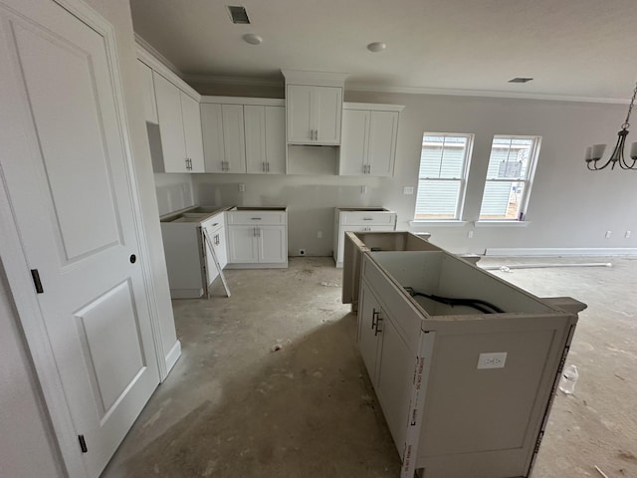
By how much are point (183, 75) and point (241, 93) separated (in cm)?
79

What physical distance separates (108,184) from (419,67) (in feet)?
11.5

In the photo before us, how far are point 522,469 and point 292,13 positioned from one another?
334 centimetres

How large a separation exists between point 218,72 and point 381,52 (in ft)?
7.18

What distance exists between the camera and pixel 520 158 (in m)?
4.55

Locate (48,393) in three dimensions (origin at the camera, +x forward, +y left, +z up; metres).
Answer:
(1.00, 1.03, -0.59)

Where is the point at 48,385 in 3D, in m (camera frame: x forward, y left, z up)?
(1.00, 1.03, -0.56)

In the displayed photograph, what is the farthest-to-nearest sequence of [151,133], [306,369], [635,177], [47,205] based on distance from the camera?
[635,177], [151,133], [306,369], [47,205]

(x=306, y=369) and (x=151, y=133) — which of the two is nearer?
(x=306, y=369)

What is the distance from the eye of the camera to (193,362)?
2023 mm

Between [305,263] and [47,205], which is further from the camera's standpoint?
[305,263]

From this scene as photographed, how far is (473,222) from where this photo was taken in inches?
182

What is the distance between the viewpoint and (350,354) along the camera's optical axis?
2.15m

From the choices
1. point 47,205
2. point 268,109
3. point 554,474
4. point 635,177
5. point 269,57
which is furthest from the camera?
point 635,177

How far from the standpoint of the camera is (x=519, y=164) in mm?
4570

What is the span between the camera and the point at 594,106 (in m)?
4.31

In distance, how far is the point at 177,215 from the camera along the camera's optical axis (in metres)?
3.35

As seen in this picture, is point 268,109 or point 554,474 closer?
point 554,474

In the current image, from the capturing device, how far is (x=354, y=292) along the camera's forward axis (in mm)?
2684

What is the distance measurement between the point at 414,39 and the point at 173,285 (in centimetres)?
359

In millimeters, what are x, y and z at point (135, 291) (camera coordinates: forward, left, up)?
(1521, 1063, -304)

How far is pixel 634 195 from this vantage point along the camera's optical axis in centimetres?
472

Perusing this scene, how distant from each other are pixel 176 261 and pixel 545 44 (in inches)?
173
